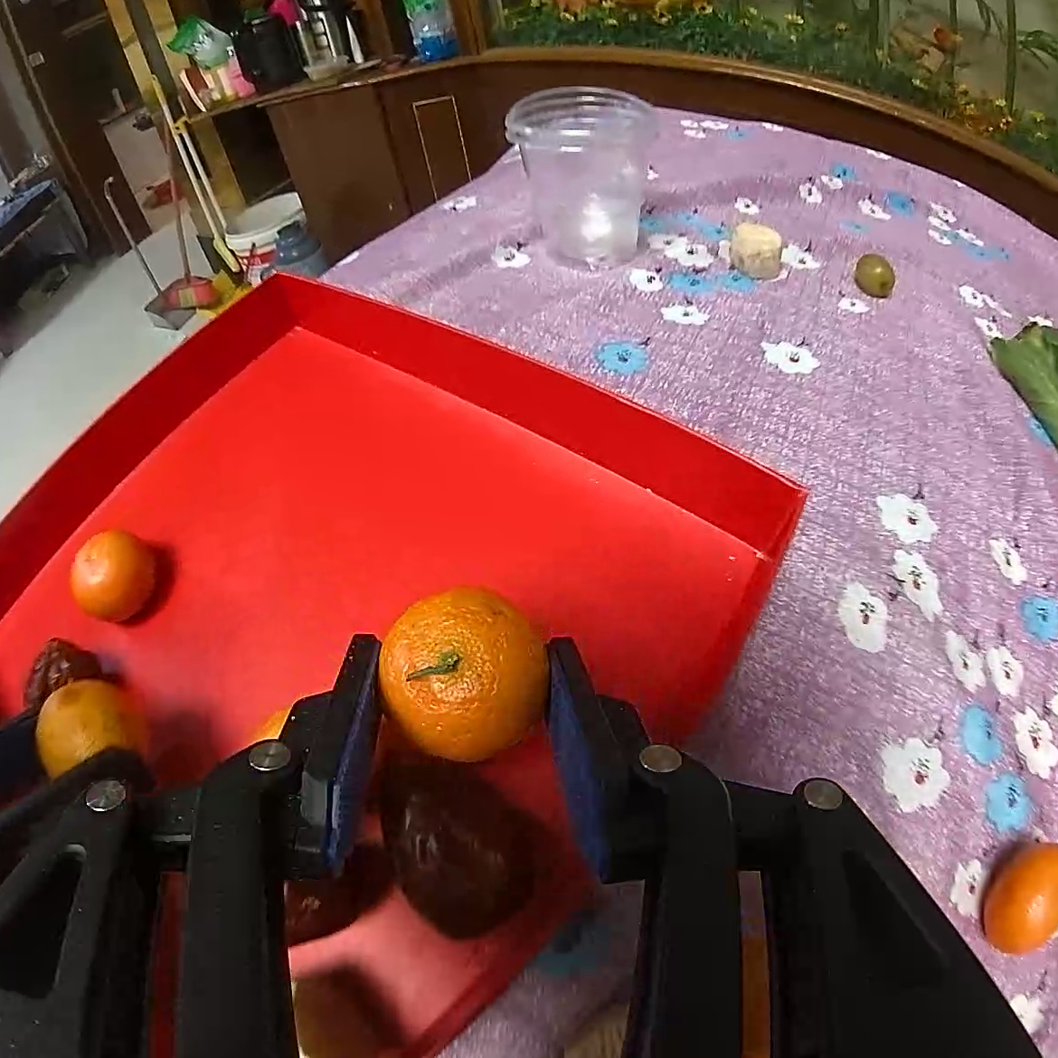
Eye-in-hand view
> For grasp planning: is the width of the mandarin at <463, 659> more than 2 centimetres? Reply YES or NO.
YES.
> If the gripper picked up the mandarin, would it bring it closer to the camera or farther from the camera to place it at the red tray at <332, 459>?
Farther.
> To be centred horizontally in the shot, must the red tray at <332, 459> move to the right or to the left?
Right.
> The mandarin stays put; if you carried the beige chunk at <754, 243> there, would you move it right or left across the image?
Left.
